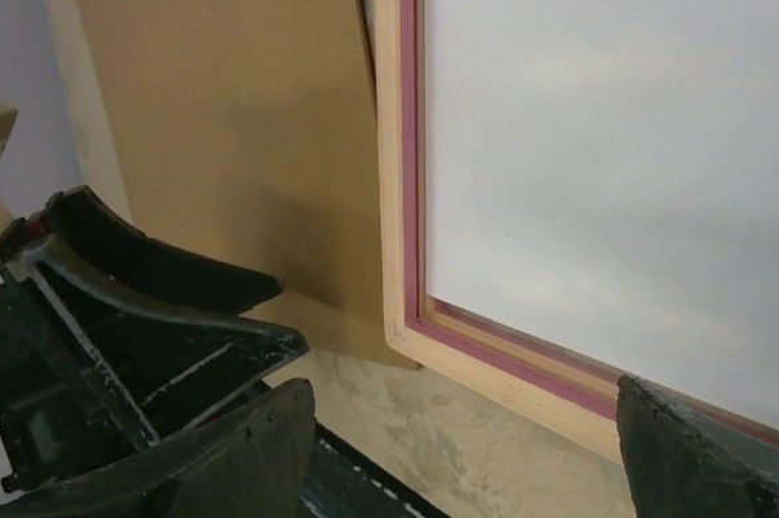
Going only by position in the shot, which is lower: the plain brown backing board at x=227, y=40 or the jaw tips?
the jaw tips
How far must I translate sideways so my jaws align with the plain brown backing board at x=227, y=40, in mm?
143 millimeters left
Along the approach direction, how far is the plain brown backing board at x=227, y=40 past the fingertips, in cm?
about 26.6 centimeters
